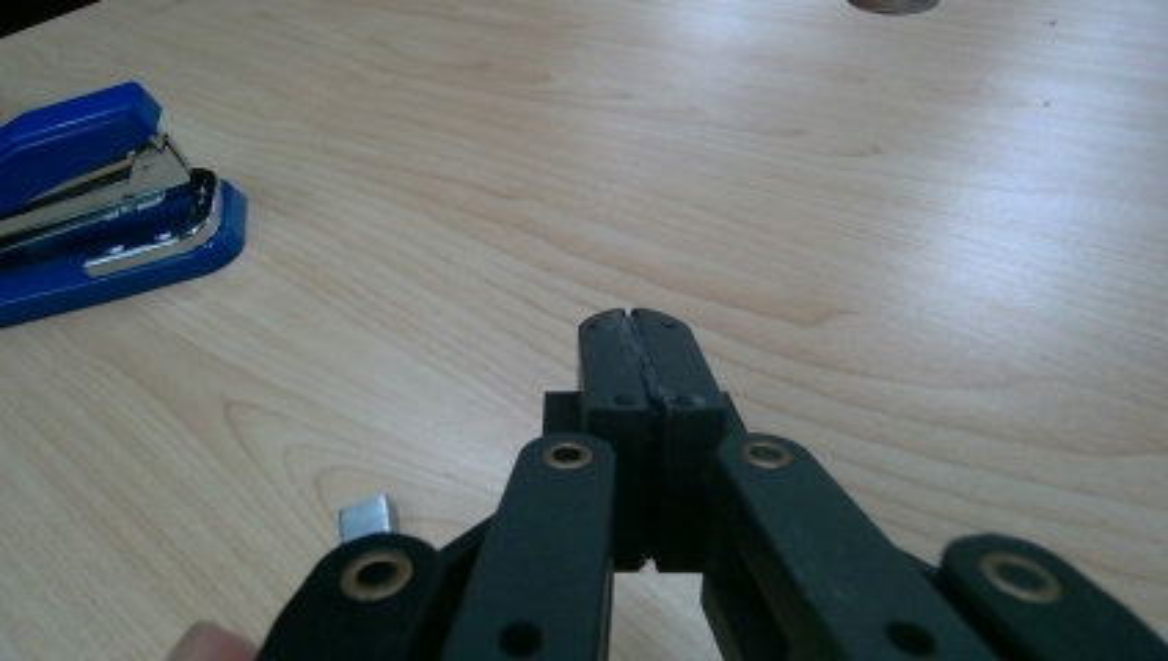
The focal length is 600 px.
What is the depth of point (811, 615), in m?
0.050
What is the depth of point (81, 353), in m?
0.210
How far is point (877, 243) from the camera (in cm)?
21.1
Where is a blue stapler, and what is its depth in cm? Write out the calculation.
Position in the image: (122, 218)
Edges: (81, 97), (130, 292)
Size in the image = √((130 - 81)² + (292 - 97)²) = 201 px
True size ≈ 6.9 cm
Depth = focal length · true size / size in the image = 600 · 6.9 / 201 = 20.6 cm
